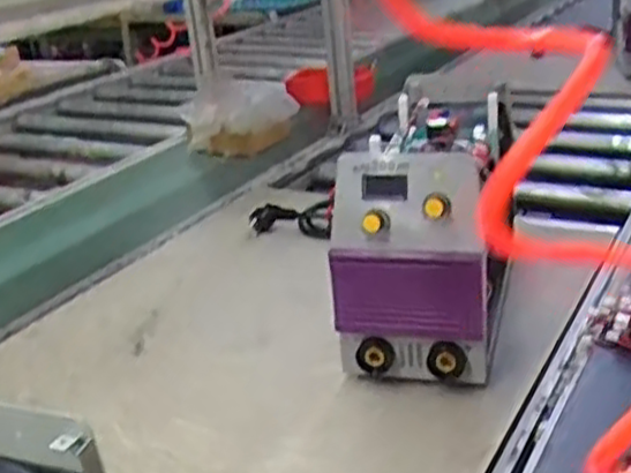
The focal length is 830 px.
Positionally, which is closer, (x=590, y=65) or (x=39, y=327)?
(x=590, y=65)

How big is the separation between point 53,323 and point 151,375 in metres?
0.161

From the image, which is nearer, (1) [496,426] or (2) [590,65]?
(2) [590,65]

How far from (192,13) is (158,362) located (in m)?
0.995

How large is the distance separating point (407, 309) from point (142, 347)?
324 mm

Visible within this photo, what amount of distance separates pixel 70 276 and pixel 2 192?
1.139ft

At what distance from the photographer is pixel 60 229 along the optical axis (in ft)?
4.352

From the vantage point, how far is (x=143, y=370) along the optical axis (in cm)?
90.5

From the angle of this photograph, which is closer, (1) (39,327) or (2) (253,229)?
(1) (39,327)

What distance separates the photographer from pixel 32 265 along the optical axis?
124.9 cm

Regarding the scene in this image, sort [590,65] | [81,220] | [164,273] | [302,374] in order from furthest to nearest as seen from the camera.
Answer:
[81,220]
[164,273]
[302,374]
[590,65]

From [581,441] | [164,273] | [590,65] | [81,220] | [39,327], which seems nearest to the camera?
[590,65]

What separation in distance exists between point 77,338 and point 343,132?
816mm

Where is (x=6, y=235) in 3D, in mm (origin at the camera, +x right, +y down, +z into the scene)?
(-478, -1, 1286)

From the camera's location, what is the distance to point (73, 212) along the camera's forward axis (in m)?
1.341

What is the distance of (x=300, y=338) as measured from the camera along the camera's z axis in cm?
92.9

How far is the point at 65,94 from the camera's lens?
2.180 m

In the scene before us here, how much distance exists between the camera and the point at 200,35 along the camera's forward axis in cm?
172.3

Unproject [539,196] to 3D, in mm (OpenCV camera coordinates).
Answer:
(359, -64, 1330)

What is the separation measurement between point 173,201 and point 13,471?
1.018 metres

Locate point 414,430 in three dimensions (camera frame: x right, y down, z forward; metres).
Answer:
(0.094, 0.184, 0.785)

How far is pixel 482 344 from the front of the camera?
0.799 m

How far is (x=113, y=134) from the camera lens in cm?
209.3
